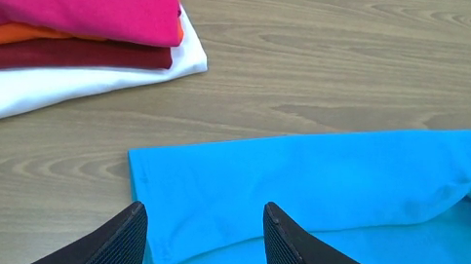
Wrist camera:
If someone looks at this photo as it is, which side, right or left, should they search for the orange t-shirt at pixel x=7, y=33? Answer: left
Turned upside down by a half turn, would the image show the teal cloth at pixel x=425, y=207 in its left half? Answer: yes
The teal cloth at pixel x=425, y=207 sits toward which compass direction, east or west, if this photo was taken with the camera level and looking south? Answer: west
